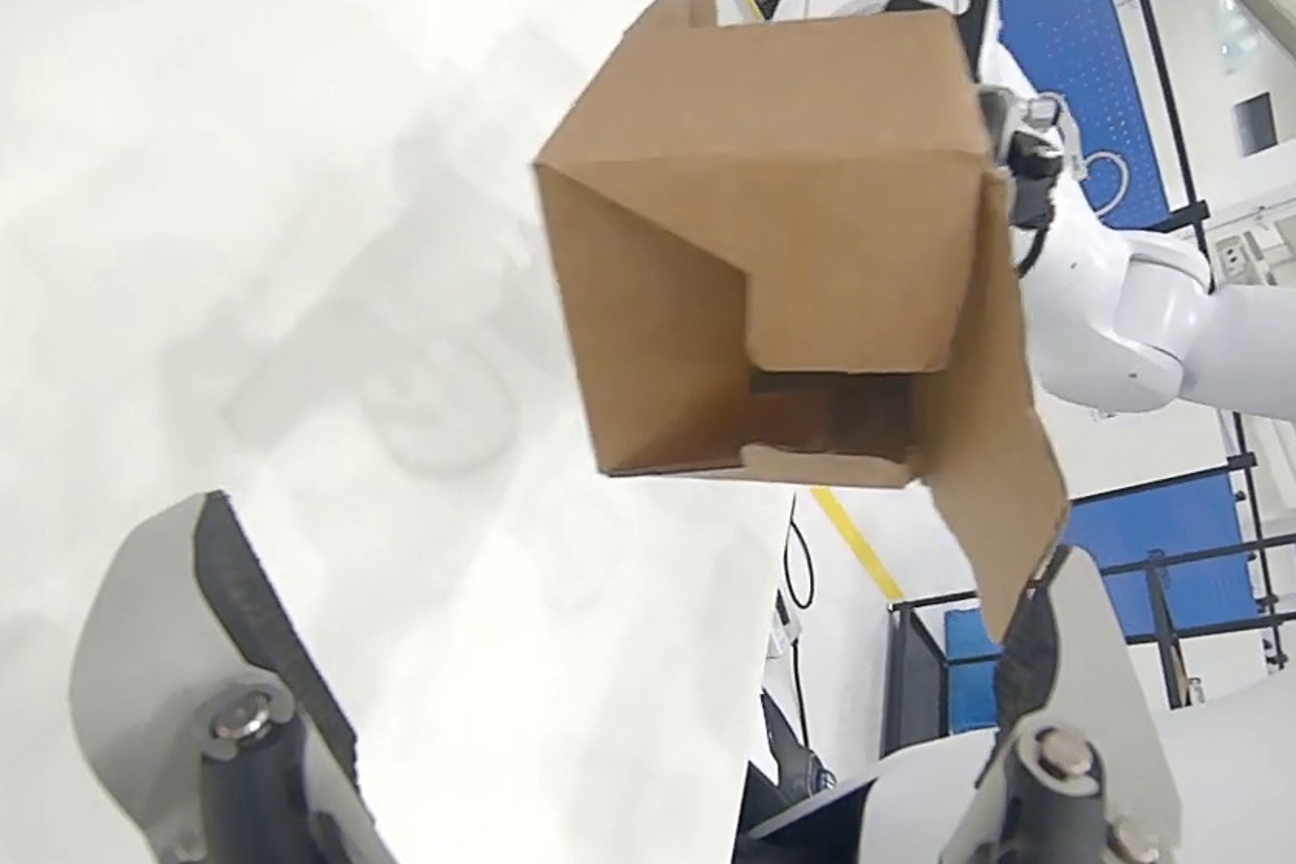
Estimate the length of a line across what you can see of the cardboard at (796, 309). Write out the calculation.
Physical size ≈ 9.0 cm
Edge pixels: (574, 352), (1011, 268)
Size in pixels = √((1011 − 574)² + (352 − 268)²) = 445 px
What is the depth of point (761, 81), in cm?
14.5
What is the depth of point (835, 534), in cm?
216.9
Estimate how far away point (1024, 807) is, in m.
0.079
